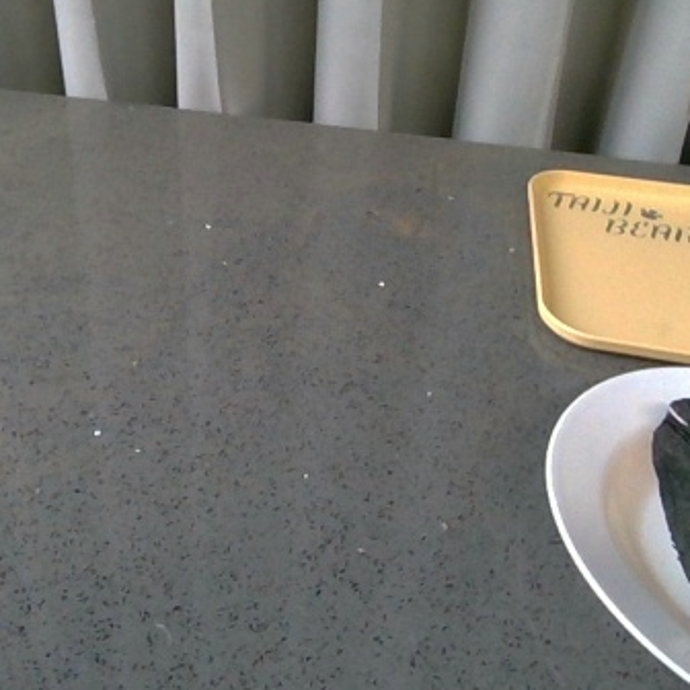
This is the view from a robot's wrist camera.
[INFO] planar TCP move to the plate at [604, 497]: Right 155 millimeters / down 215 millimeters
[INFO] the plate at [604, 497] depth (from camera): 371 millimeters
